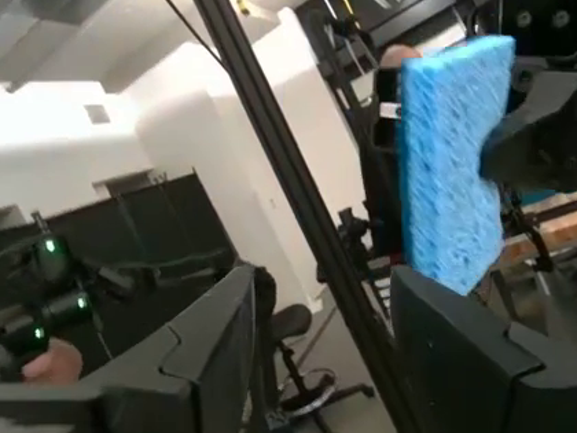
find the forward offset of the sponge near (454, 162) from the fingertips along the approach axis
Give it in millimeters. Answer in JSON.
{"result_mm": 64}

vertical distance from gripper axis to the sponge near (454, 162) (end-effector frame) (millimeters)? Answer in JSON. Count up as positive.
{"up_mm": 16}

How far do I need to slide sideways to line up with the sponge near (454, 162) (millimeters)? Answer in JSON. Use signs: + is right.
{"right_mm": 50}

